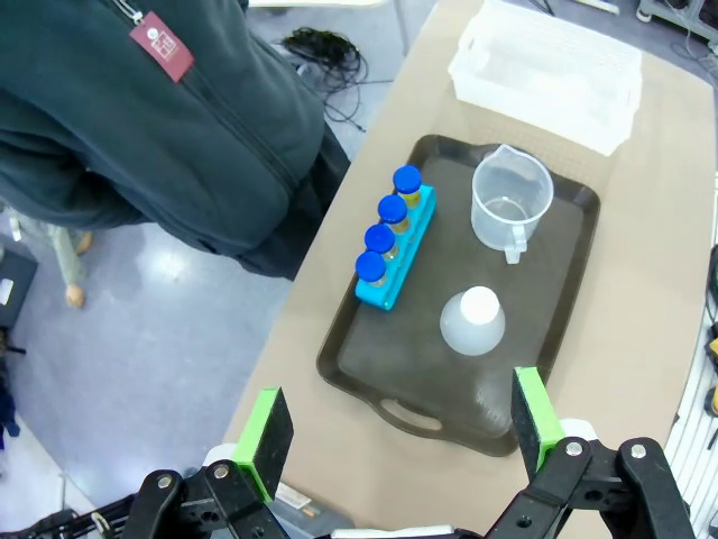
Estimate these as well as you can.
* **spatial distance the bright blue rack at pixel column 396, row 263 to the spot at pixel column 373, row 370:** 14.7 cm
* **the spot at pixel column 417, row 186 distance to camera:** 47.3 cm
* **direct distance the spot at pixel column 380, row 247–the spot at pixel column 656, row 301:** 40.8 cm
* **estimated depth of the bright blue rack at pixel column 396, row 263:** 51.0 cm
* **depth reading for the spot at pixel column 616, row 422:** 45.2 cm
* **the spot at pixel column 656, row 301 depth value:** 47.7 cm
